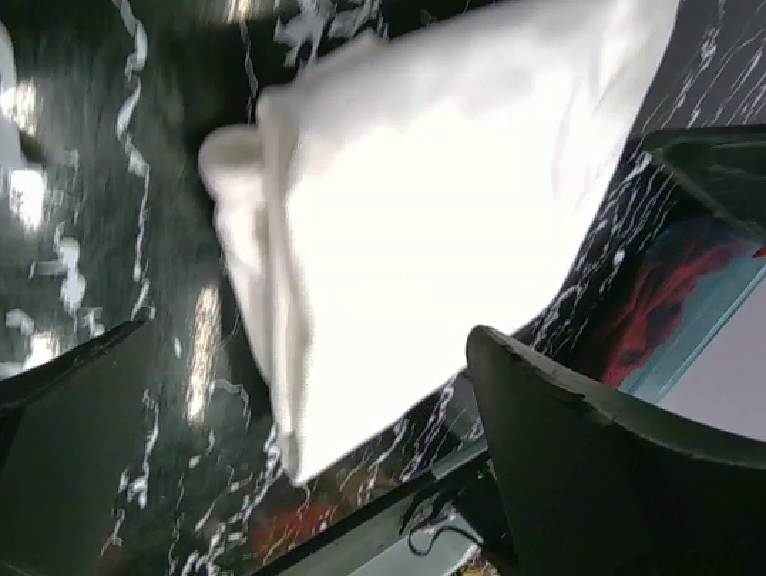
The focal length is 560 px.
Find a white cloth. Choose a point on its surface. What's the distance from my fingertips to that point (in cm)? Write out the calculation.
Where the fingertips would meet: pixel (308, 335), depth ~ 14.9 cm
White cloth: pixel (409, 194), depth ~ 20.7 cm
Ahead = object depth - fingertip depth = 20.7 - 14.9 = 5.8 cm
Right of the fingertips ~ 3.7 cm
Down from the fingertips ~ -4.5 cm
Total distance = sqrt(ahead**2 + right**2 + down**2) = sqrt(5.8**2 + 3.7**2 + (-4.5)**2) = 8.2 cm
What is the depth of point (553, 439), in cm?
9.7
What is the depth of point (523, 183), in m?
0.253
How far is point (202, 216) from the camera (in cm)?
20.6
